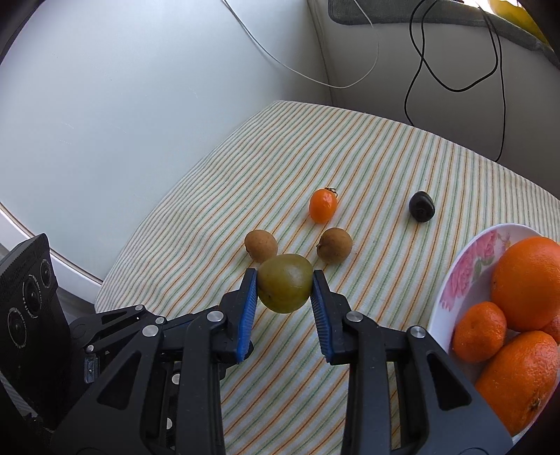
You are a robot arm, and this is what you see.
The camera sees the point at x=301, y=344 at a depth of thirteen centimetres.
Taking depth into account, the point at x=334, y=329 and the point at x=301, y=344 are seven centimetres apart.
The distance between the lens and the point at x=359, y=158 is twenty-one centimetres.
